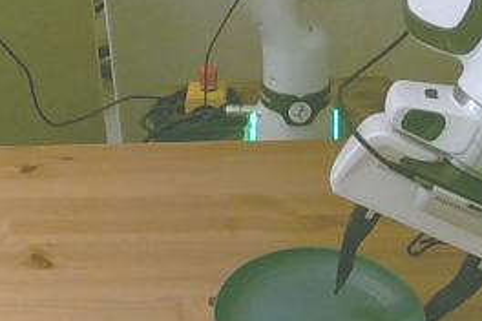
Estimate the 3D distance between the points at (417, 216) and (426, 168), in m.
0.043
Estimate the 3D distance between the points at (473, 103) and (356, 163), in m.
0.103
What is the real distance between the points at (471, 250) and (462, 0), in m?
0.208
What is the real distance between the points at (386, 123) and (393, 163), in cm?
4.4
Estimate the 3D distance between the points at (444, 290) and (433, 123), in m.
0.173
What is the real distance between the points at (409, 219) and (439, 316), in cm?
10.7
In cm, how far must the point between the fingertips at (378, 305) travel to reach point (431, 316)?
4.8
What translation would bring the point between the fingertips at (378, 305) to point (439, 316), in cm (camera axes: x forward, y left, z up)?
-2.4, -4.9, -0.6
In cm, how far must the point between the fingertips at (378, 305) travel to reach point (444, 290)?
6.3
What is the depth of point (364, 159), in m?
0.586
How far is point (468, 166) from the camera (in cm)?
54.6
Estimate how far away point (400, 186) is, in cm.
59.1
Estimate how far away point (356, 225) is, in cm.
62.4
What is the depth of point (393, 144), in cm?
56.9
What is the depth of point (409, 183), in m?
0.587
